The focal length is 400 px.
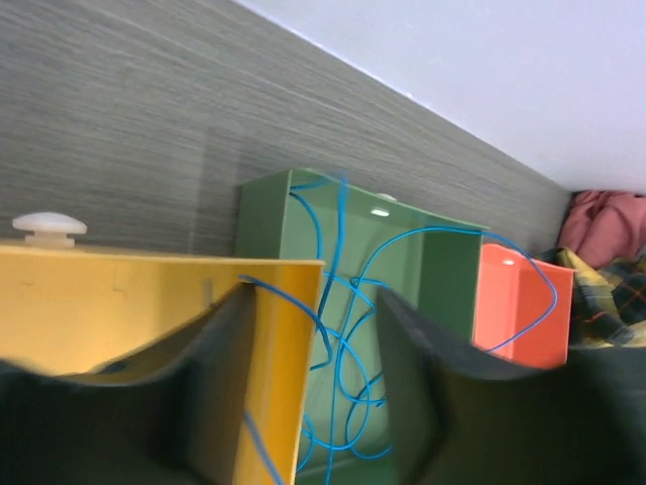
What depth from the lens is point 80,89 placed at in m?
0.194

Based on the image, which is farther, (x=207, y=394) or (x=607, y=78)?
(x=607, y=78)

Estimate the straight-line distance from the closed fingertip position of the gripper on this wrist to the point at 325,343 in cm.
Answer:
14.2

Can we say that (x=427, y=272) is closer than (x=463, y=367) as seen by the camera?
No

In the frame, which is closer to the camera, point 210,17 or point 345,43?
point 210,17

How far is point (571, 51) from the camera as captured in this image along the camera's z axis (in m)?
0.258

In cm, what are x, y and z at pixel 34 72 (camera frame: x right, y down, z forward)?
(-13.5, -8.0, 18.3)

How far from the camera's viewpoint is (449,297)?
0.324 meters

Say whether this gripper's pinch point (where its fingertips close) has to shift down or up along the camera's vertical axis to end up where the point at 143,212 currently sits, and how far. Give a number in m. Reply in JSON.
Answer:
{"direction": "up", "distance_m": 0.036}

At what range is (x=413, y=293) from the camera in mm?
348

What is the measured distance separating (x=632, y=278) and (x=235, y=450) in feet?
1.752

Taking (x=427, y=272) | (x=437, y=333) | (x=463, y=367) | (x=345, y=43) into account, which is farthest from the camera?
(x=427, y=272)

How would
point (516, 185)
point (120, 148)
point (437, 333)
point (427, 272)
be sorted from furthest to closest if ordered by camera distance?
point (516, 185) → point (427, 272) → point (120, 148) → point (437, 333)

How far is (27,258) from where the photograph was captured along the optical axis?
0.178 metres

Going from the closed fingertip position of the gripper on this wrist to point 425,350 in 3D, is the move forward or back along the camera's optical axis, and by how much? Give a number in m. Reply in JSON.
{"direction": "back", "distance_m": 0.066}

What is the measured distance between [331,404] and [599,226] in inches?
17.60

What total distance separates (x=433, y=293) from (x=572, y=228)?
12.61 inches

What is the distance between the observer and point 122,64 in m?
0.206

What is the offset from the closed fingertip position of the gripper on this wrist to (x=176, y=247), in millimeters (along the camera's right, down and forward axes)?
(-81, -17, 75)

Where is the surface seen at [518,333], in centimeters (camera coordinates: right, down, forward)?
(22.2, 10.2, 44.9)

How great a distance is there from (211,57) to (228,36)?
0.062 feet

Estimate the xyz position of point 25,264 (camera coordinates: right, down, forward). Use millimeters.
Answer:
(-135, 9, 178)

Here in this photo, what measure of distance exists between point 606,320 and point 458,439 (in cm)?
44.0

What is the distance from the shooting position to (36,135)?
7.23 inches

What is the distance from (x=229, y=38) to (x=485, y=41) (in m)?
0.166

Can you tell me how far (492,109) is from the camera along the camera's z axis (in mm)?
352

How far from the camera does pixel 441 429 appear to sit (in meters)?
0.067
